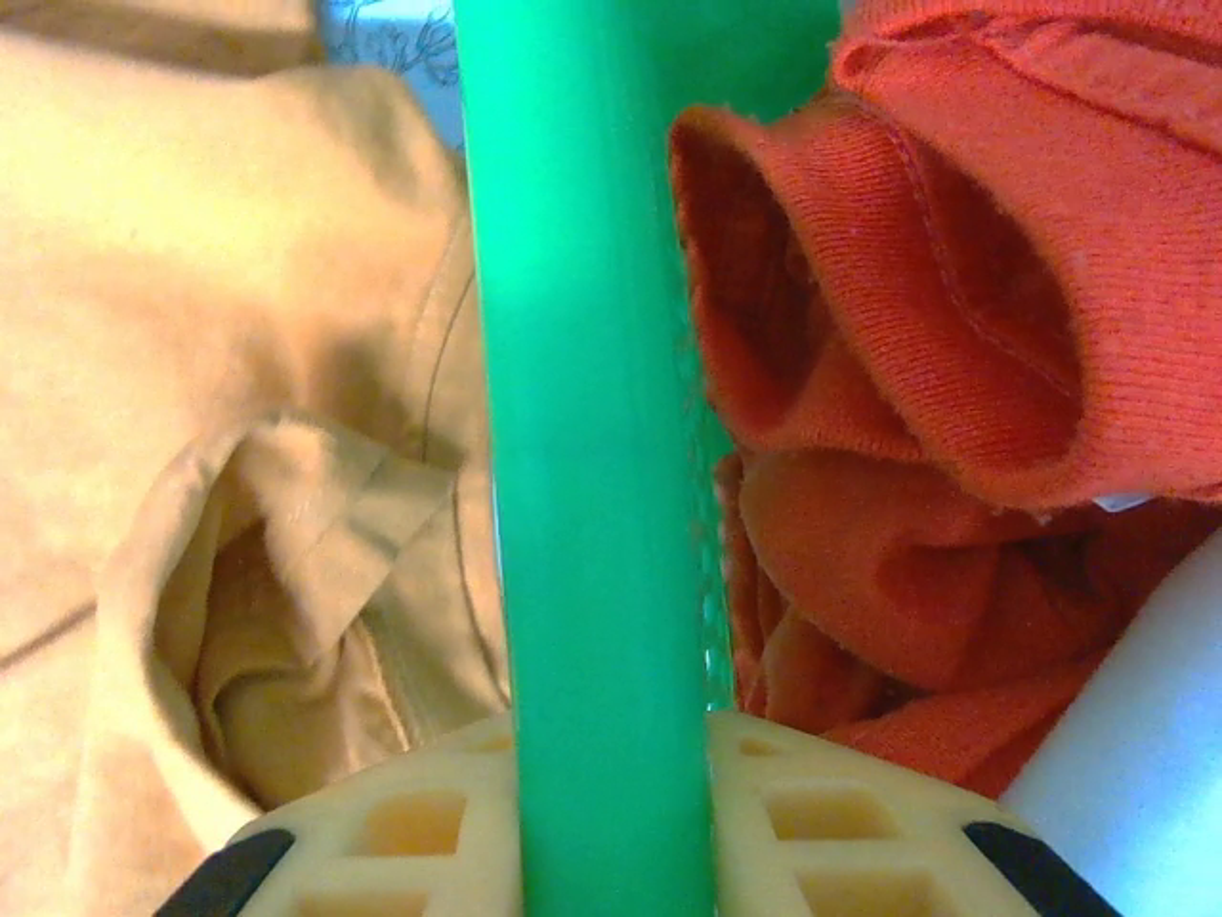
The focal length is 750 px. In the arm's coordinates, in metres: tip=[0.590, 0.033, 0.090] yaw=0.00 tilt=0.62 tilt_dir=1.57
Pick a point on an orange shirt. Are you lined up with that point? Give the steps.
Orange shirt: pixel (231, 344)
Spot straight below the gripper: (626, 742)
Offset right in the image ≈ -0.089 m
Offset up in the image ≈ 0.076 m
Image right, in the arm's axes = (cos(yaw), sin(yaw)) = (cos(0.00), sin(0.00)) = (1.000, 0.000)
Image up, in the arm's axes = (-sin(yaw), cos(yaw)) = (0.000, 1.000)
Move = offset right * image right + offset up * image up = -0.089 * (1.000, 0.000) + 0.076 * (0.000, 1.000) = (-0.089, 0.076) m
Goal = tip + move = (0.590, 0.033) + (-0.089, 0.076) = (0.501, 0.109) m
Distance to move = sqrt((-0.089)^2 + 0.076^2) = 0.117 m
Lined up (within 0.02 m)? 0.117 >= 0.02, so no
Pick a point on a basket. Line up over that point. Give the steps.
Basket: pixel (583, 383)
Spot straight below the gripper: (626, 742)
Offset right in the image ≈ -0.003 m
Offset up in the image ≈ 0.036 m
Image right, in the arm's axes = (cos(yaw), sin(yaw)) = (cos(0.00), sin(0.00)) = (1.000, 0.000)
Image up, in the arm's axes = (-sin(yaw), cos(yaw)) = (0.000, 1.000)
Move = offset right * image right + offset up * image up = -0.003 * (1.000, 0.000) + 0.036 * (0.000, 1.000) = (-0.003, 0.036) m
Goal = tip + move = (0.590, 0.033) + (-0.003, 0.036) = (0.587, 0.069) m
Distance to move = sqrt((-0.003)^2 + 0.036^2) = 0.036 m
Already lined up (within 0.02 m)? 0.036 >= 0.02, so no
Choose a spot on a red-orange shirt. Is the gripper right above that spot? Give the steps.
Red-orange shirt: pixel (917, 287)
Spot straight below the gripper: (626, 742)
Offset right in the image ≈ 0.033 m
Offset up in the image ≈ 0.051 m
Image right, in the arm's axes = (cos(yaw), sin(yaw)) = (cos(0.00), sin(0.00)) = (1.000, 0.000)
Image up, in the arm's axes = (-sin(yaw), cos(yaw)) = (0.000, 1.000)
Move = offset right * image right + offset up * image up = 0.033 * (1.000, 0.000) + 0.051 * (0.000, 1.000) = (0.033, 0.051) m
Goal = tip + move = (0.590, 0.033) + (0.033, 0.051) = (0.623, 0.084) m
Distance to move = sqrt(0.033^2 + 0.051^2) = 0.061 m
Lined up (within 0.02 m)? 0.061 >= 0.02, so no
